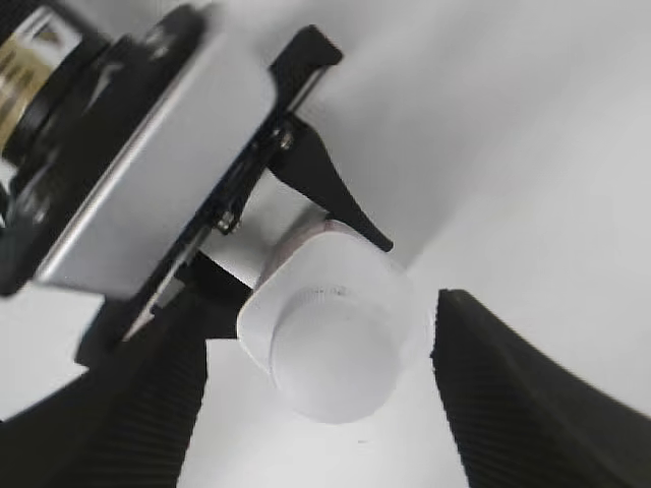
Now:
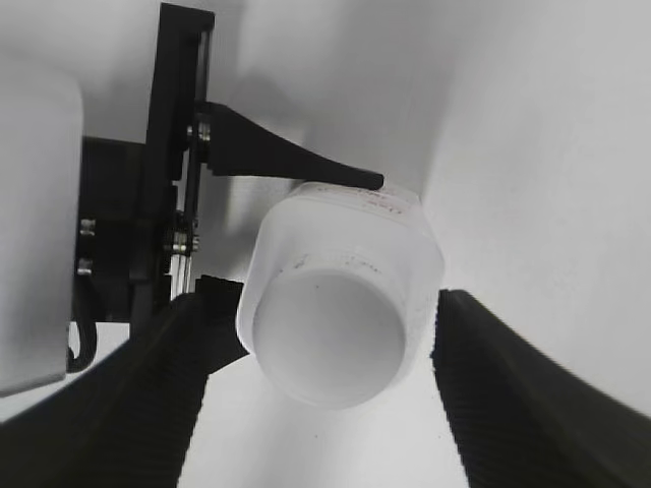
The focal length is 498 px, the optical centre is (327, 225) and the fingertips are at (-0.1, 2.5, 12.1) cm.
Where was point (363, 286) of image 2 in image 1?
[374, 326]
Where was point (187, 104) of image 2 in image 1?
[281, 108]
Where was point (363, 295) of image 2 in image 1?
[372, 334]
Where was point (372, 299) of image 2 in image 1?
[380, 337]
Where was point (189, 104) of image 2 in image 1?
[282, 109]
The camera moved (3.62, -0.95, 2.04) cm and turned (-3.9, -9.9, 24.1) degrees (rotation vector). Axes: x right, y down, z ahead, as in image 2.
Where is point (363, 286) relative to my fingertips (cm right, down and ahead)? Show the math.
Match in image 1: (374, 326)
Lens distortion: small
Corrected for the turn = (374, 326) rotated by (3.9, 9.9, -24.1) degrees = (491, 248)
Parallax in x = 491 − 363 = 128 px
Pixels from centre = 491 − 327 = 164 px
Depth = (focal length × move right − pixels from centre × move ahead) / parallax = (498 × 3.62 − 164 × 2.04) / 128 = (1802.76 − 334.56) / 128 = 1468.2 / 128 = 11.5 cm
Right of the camera = (x − centre x) × depth / focal length = (363 − 327) × 11.5 / 498 = 0.8 cm
Down from the camera = (y − centre y) × depth / focal length = (286 − 225) × 11.5 / 498 = 1.4 cm
Offset = (right, down, depth) − fingertips = (0.8, 1.4, 11.5) − (-0.1, 2.5, 12.1) = (0.9, -1.1, -0.6) cm
Between the fingers? maybe
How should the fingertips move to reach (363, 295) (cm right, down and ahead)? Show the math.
Match in image 1: (372, 334)
Lens distortion: small
Corrected for the turn = (372, 334) rotated by (3.9, 9.9, -24.1) degrees = (493, 257)
Parallax in x = 493 − 363 = 130 px
Pixels from centre = 493 − 327 = 166 px
Depth = (focal length × move right − pixels from centre × move ahead) / parallax = (498 × 3.62 − 166 × 2.04) / 130 = (1802.76 − 338.64) / 130 = 1464.12 / 130 = 11.3 cm
Right of the camera = (x − centre x) × depth / focal length = (363 − 327) × 11.3 / 498 = 0.8 cm
Down from the camera = (y − centre y) × depth / focal length = (295 − 225) × 11.3 / 498 = 1.6 cm
Offset = (right, down, depth) − fingertips = (0.8, 1.6, 11.3) − (-0.1, 2.5, 12.1) = (0.9, -0.9, -0.8) cm
Between the fingers? maybe
